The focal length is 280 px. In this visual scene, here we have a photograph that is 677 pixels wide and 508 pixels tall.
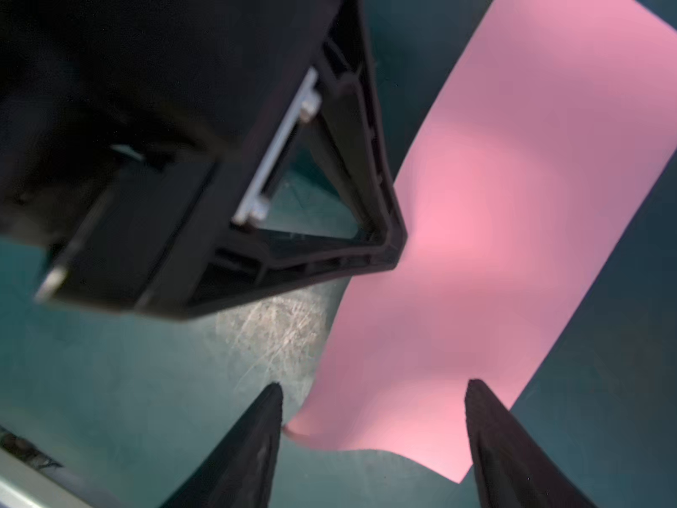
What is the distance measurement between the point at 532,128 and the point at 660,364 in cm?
11.6

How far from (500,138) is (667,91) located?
0.07 m

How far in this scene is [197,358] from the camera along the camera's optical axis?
0.15 meters

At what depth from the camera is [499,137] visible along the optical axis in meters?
0.12

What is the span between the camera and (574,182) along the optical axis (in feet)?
0.38

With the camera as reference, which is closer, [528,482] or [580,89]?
[528,482]

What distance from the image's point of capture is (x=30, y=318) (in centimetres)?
16.2

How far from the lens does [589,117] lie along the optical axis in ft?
0.37

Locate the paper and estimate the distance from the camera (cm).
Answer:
[508, 220], 12.2 cm

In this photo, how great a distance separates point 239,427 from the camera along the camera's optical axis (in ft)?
0.26

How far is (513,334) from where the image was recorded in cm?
12.7

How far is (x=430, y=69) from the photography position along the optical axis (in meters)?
0.12

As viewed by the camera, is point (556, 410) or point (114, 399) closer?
point (556, 410)

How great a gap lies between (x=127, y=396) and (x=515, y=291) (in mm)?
196

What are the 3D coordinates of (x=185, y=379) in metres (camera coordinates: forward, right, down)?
(0.153, -0.075, 0.057)

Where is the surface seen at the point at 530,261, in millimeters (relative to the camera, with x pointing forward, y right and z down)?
(122, 88, 3)

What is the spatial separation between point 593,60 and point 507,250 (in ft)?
0.28

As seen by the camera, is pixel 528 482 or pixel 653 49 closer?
pixel 528 482
